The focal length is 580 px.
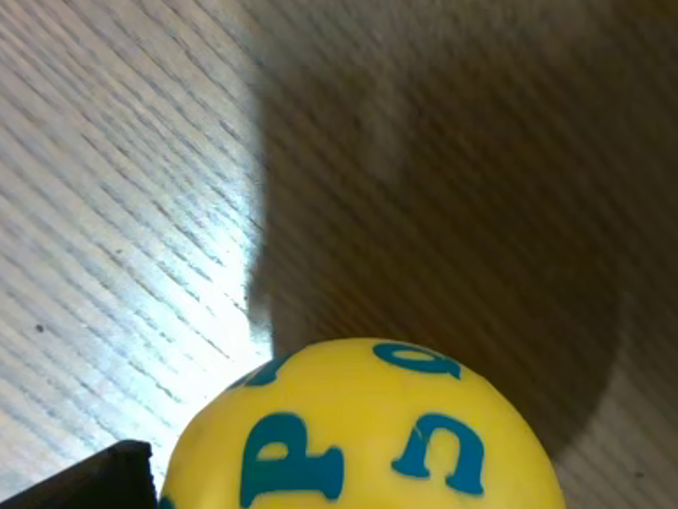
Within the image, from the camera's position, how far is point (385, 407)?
0.076m

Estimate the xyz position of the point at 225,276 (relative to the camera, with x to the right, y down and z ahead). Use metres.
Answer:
(-0.023, 0.005, 0.122)

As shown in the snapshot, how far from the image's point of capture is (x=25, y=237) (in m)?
0.127

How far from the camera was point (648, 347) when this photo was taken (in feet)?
0.361

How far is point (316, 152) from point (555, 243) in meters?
0.049

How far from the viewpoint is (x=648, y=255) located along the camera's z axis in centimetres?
10.4

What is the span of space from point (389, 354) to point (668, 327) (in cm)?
6.3

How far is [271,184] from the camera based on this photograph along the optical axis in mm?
114

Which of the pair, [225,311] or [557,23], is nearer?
[557,23]

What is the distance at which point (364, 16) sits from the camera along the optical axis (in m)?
0.101

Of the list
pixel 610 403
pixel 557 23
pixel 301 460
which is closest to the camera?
pixel 301 460

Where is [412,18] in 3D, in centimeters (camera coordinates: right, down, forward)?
(1.3, -4.1, 10.0)

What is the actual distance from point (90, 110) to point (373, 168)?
5.4 cm

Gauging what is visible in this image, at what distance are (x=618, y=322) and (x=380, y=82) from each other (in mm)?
67

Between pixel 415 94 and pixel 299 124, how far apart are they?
0.88 inches

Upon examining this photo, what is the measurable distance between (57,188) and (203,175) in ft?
0.098

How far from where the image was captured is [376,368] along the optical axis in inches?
3.22

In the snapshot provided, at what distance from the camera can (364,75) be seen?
10.4 centimetres

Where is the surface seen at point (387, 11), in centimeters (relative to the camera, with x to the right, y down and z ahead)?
(0.9, -4.2, 10.0)

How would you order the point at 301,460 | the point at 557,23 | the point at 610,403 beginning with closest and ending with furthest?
the point at 301,460 → the point at 557,23 → the point at 610,403

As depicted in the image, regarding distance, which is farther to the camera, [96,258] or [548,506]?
[96,258]

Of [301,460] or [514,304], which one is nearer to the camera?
[301,460]

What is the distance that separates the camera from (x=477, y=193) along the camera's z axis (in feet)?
0.351
